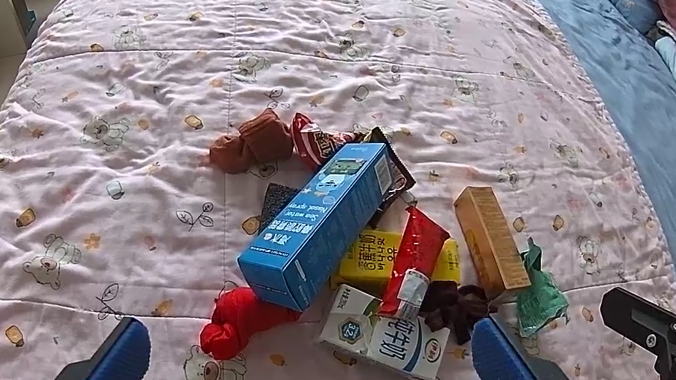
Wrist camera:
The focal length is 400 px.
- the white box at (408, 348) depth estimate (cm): 32.8
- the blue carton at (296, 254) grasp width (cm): 6.1
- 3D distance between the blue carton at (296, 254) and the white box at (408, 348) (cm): 13.8
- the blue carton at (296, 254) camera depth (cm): 28.3
